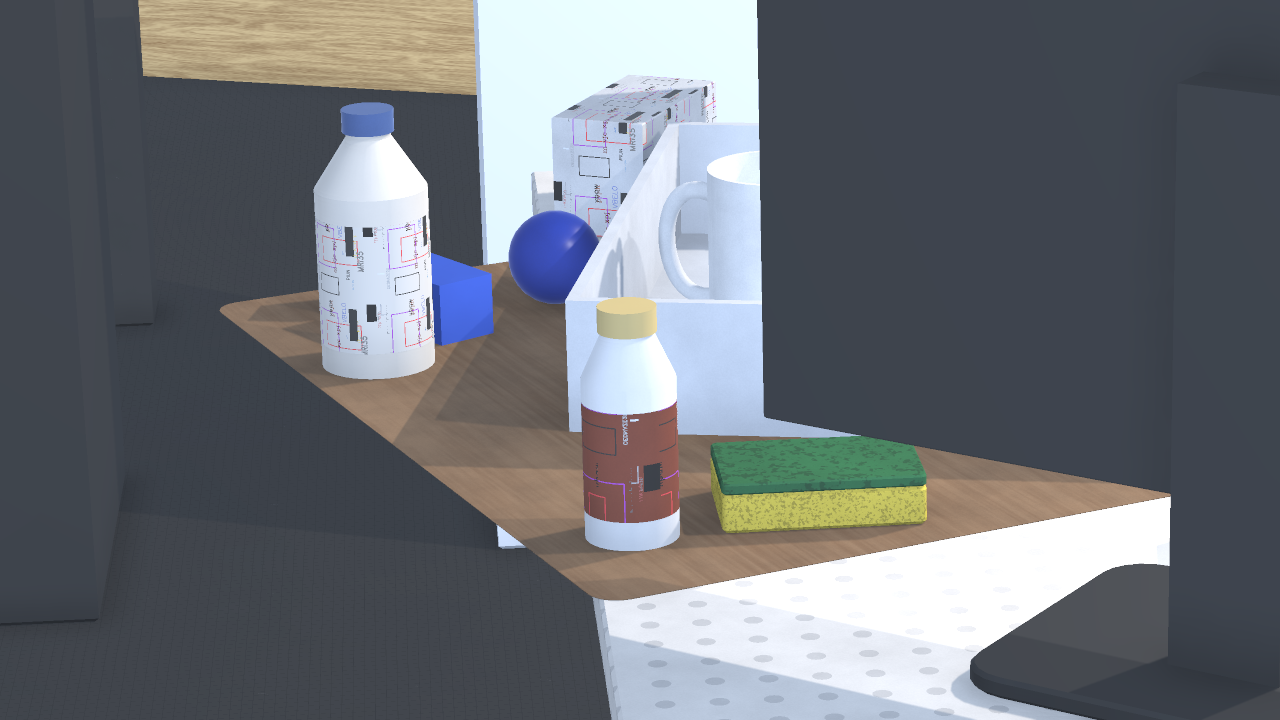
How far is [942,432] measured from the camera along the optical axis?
1.825 meters

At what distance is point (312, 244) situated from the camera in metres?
4.807

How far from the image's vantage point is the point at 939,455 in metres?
2.070

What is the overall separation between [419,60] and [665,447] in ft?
12.031

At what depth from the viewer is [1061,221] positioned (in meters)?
1.757

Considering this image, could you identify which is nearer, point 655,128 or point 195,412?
point 655,128

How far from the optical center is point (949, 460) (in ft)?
6.765

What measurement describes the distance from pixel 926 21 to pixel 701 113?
79.0 centimetres

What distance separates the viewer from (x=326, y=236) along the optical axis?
221.0 cm

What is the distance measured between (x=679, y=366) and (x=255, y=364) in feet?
7.479

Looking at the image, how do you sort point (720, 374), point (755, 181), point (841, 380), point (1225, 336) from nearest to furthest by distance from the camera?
1. point (1225, 336)
2. point (841, 380)
3. point (720, 374)
4. point (755, 181)

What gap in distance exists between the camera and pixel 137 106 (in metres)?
4.411

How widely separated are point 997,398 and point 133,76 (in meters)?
2.724

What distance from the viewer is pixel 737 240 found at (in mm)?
2189

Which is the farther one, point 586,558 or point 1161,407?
point 586,558

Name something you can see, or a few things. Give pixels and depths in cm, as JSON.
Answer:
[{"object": "ball", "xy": [550, 254], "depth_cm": 232.5}, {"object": "bottle", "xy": [629, 432], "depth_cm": 192.3}]

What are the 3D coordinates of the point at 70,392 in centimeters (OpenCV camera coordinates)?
(-51.7, 3.0, 351.9)

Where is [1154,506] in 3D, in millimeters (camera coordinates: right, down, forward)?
(264, 75, 1986)
